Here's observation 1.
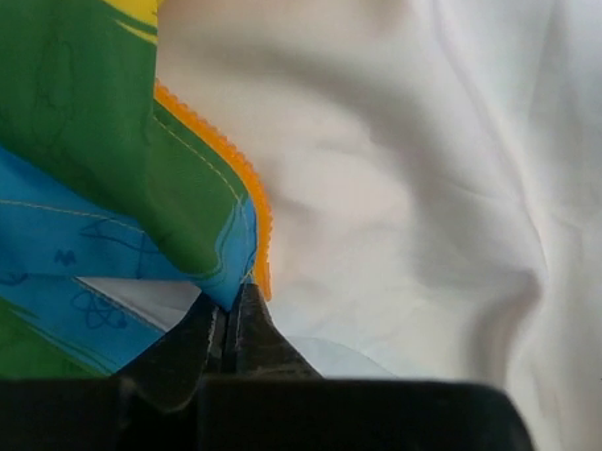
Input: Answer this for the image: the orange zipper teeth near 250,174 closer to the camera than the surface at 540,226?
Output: Yes
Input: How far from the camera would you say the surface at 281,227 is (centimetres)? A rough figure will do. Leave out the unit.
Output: 16
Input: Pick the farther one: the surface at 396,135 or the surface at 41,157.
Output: surface at 396,135
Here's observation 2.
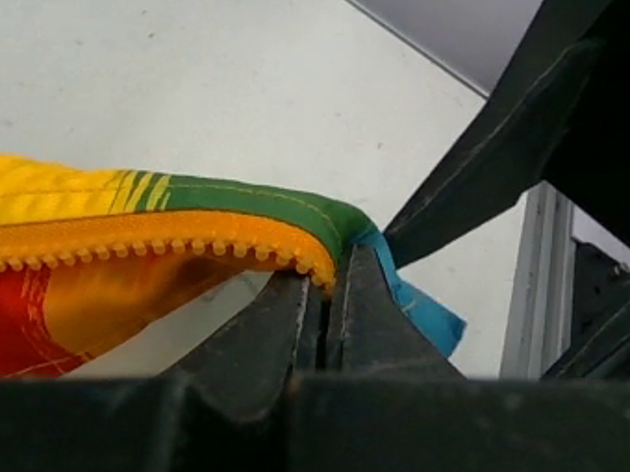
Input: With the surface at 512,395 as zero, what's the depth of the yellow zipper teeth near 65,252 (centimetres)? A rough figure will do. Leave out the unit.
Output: 12
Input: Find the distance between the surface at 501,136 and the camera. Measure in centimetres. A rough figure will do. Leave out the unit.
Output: 17
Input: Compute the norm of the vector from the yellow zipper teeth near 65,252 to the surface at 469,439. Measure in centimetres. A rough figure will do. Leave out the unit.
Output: 14
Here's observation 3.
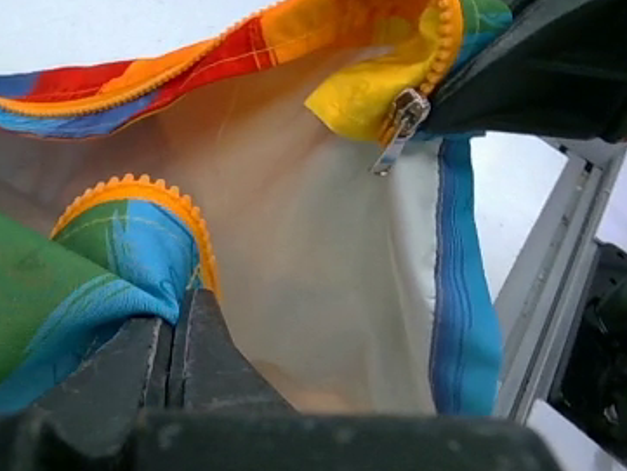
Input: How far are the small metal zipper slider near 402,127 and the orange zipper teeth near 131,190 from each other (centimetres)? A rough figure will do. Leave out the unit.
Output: 10
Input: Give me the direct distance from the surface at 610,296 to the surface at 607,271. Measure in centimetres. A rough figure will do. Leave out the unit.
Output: 6
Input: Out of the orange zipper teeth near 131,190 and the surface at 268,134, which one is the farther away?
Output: surface at 268,134
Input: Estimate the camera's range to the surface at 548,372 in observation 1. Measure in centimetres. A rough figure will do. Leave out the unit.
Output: 22
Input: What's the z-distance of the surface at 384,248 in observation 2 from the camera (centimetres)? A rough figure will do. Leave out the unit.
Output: 15
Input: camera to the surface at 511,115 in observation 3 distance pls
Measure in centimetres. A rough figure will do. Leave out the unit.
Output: 23
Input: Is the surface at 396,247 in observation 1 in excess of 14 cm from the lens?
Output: Yes
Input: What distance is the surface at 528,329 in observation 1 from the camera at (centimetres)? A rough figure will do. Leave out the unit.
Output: 21
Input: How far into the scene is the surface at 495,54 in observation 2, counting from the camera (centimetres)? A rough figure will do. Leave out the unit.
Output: 67
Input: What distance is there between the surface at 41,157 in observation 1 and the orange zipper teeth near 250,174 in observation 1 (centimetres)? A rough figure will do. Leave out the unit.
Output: 6
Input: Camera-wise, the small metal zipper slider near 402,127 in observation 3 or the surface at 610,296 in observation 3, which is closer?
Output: small metal zipper slider near 402,127 in observation 3
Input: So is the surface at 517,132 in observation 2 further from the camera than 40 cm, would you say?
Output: No
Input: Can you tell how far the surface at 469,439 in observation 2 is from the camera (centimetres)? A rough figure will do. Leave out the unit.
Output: 3
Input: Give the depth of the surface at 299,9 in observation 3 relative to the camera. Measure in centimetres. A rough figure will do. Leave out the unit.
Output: 21
